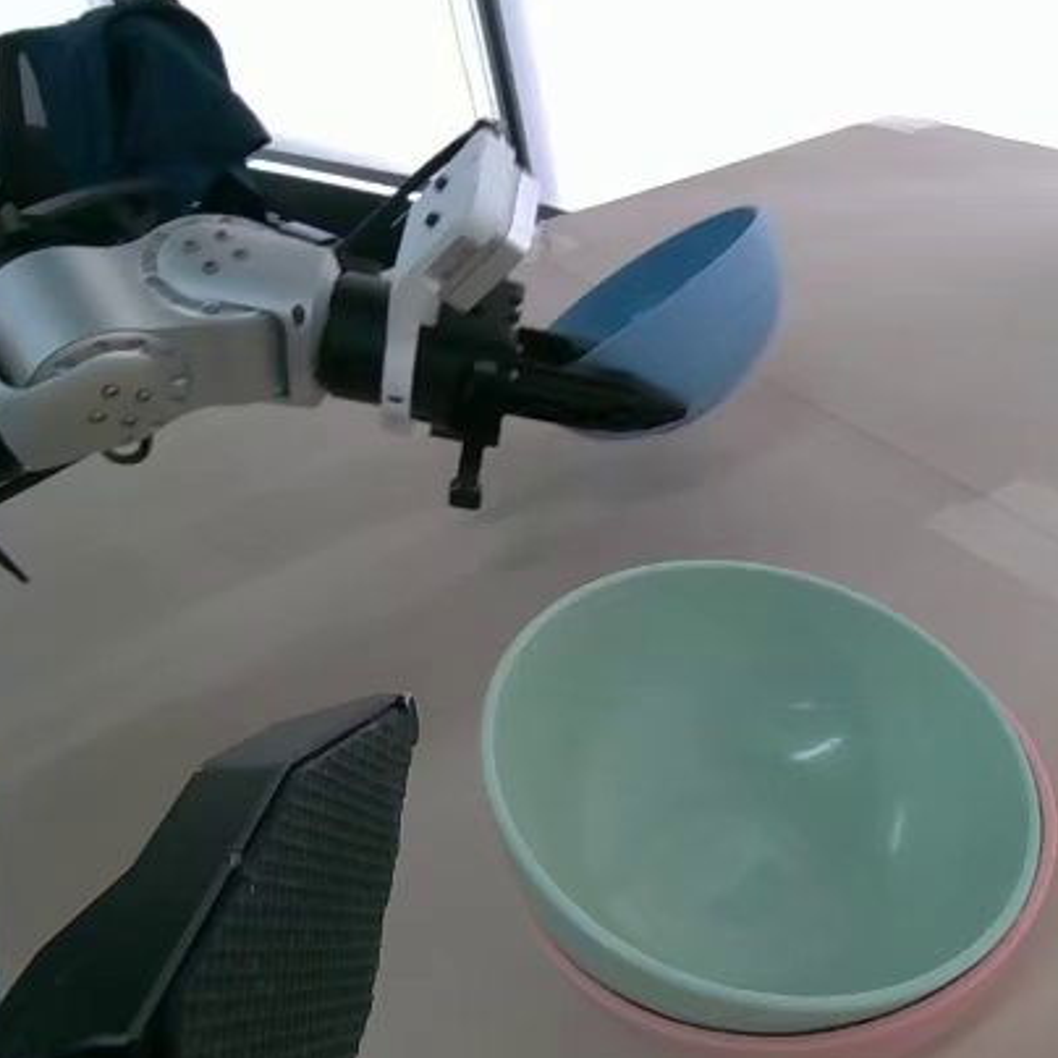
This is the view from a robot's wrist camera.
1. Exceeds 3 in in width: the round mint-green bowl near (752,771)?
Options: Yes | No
Yes
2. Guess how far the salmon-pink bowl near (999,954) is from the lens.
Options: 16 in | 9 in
9 in
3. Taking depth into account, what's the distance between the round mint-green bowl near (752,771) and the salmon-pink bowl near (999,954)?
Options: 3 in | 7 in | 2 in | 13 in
3 in
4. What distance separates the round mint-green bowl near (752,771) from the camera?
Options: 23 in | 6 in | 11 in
11 in
